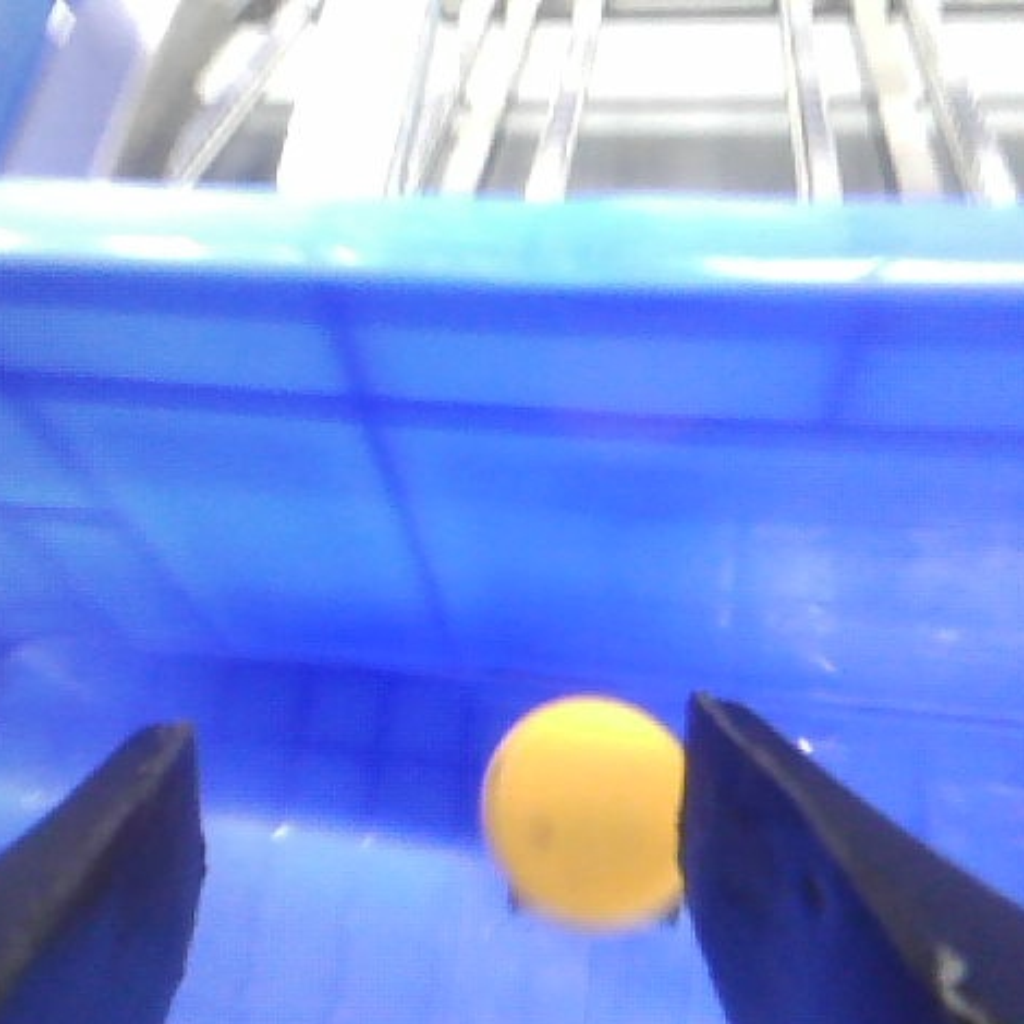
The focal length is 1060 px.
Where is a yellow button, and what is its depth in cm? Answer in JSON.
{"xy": [582, 785], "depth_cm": 18.1}
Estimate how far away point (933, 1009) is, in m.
0.06
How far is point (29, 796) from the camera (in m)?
0.27
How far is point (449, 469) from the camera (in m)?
0.18
